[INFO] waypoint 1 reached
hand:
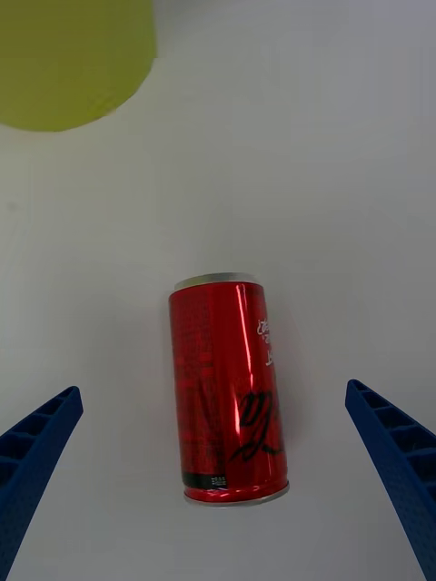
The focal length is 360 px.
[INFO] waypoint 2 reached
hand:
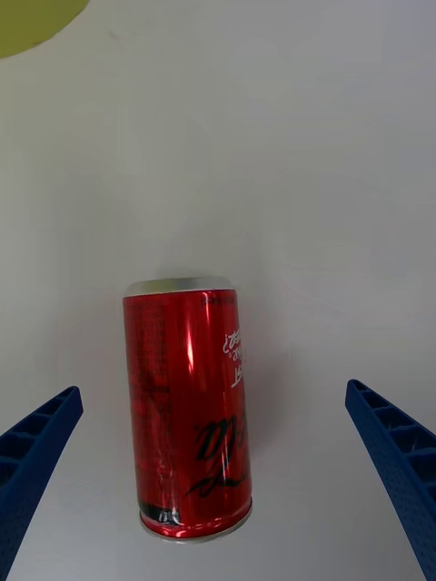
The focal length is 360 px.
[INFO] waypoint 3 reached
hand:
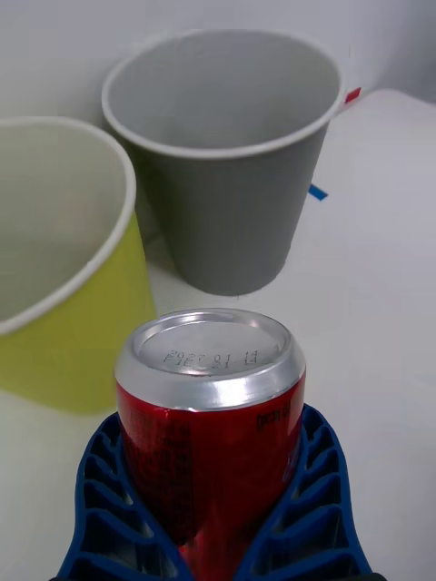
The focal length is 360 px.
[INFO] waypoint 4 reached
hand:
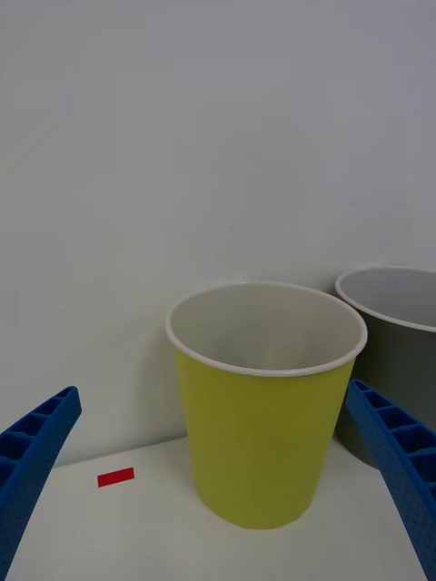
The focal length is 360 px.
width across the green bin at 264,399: 16.8 centimeters.
